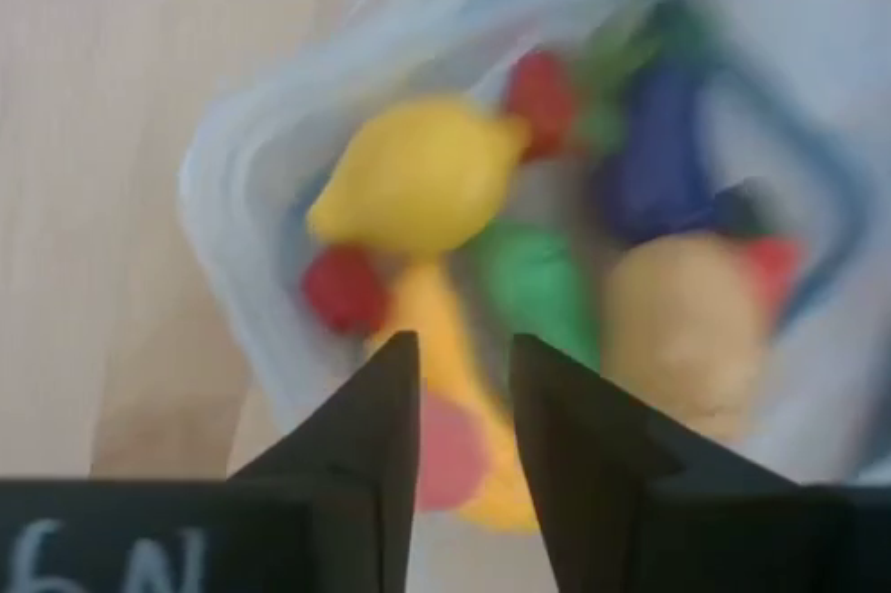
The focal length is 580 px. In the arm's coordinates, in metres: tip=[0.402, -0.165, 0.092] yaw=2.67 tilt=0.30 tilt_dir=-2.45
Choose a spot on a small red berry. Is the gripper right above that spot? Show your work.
Small red berry: pixel (345, 288)
Where the gripper would land: (409, 312)
Gap right in the picture ≈ -0.018 m
Gap up in the picture ≈ 0.007 m
Picture right, in the arm's axes = (cos(yaw), sin(yaw)) = (cos(2.67), sin(2.67)) = (-0.891, 0.454)
Picture up, in the arm's axes = (-sin(yaw), cos(yaw)) = (-0.454, -0.891)
Move = gap right * picture right + gap up * picture up = -0.018 * (-0.891, 0.454) + 0.007 * (-0.454, -0.891) = (0.013, -0.014) m
Goal = tip + move = (0.402, -0.165) + (0.013, -0.014) = (0.415, -0.179) m
Length of the move = sqrt(0.013^2 + (-0.014)^2) = 0.019 m
Lined up (within 0.02 m)? 0.019 < 0.02, so yes
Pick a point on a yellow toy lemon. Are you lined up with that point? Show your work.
Yellow toy lemon: pixel (417, 175)
Where the gripper would land: (409, 312)
Gap right in the picture ≈ 0.001 m
Gap up in the picture ≈ 0.038 m
Picture right, in the arm's axes = (cos(yaw), sin(yaw)) = (cos(2.67), sin(2.67)) = (-0.891, 0.454)
Picture up, in the arm's axes = (-sin(yaw), cos(yaw)) = (-0.454, -0.891)
Move = gap right * picture right + gap up * picture up = 0.001 * (-0.891, 0.454) + 0.038 * (-0.454, -0.891) = (-0.018, -0.033) m
Goal = tip + move = (0.402, -0.165) + (-0.018, -0.033) = (0.384, -0.198) m
Length of the move = sqrt((-0.018)^2 + (-0.033)^2) = 0.038 m
Lined up (within 0.02 m)? 0.038 >= 0.02, so no
